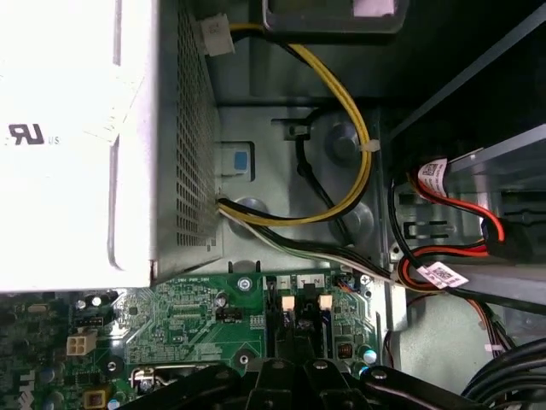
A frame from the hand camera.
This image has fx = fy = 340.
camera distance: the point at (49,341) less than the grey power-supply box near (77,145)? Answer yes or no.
no

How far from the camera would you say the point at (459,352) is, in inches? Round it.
9 in

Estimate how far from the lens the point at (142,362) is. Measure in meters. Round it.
0.19 m

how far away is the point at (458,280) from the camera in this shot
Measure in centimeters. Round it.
13 cm

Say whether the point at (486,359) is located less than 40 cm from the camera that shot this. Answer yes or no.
yes

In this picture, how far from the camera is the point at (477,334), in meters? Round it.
0.22 m

